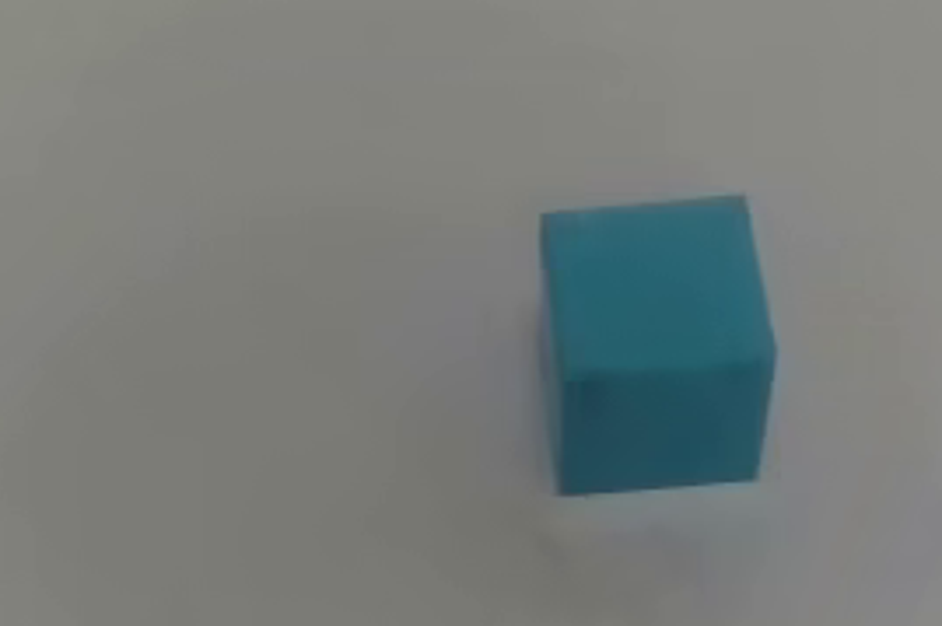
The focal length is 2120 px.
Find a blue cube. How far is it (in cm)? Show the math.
Position in the image: (660, 326)
Edges: (647, 207), (671, 482)
Span in the image = √((671 − 647)² + (482 − 207)²) = 276 px
True span ≈ 5.3 cm
Distance = focal length × true span / span in the image = 2120 × 5.3 / 276 = 40.7 cm
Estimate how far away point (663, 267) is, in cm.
39.7
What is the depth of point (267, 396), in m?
0.436
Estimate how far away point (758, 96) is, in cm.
47.0
